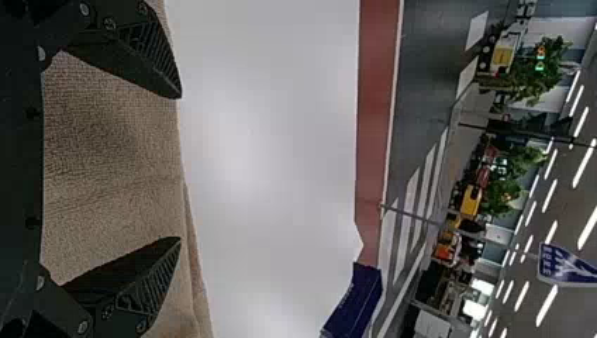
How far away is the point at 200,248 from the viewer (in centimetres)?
30.2

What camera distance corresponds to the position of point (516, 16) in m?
8.92

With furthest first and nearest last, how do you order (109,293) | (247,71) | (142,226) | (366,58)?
(366,58) → (247,71) → (142,226) → (109,293)

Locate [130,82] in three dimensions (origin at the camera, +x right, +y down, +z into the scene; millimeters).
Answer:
(-106, -54, 191)

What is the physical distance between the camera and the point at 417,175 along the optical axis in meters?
4.82

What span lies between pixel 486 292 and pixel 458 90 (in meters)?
5.88

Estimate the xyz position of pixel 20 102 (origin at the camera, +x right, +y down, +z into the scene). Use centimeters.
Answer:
(-8.9, -2.1, 9.7)

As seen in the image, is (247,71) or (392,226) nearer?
(247,71)

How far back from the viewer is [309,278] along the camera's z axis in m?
0.53

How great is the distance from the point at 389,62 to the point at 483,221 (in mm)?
7733

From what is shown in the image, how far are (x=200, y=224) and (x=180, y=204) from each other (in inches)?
2.25

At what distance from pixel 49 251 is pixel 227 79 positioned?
182mm

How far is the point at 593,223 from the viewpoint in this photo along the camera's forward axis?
5058 mm

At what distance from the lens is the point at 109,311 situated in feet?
0.44

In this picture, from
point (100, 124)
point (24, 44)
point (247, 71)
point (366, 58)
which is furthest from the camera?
point (366, 58)

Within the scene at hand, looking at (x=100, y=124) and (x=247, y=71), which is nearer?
(x=100, y=124)

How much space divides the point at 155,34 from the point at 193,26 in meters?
0.08

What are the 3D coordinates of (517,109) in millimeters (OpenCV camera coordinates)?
(5921, -1589, 8171)

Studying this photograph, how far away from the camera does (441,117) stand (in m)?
5.26

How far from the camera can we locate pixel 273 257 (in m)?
0.42

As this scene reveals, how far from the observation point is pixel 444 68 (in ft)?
15.18

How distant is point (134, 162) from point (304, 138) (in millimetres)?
235
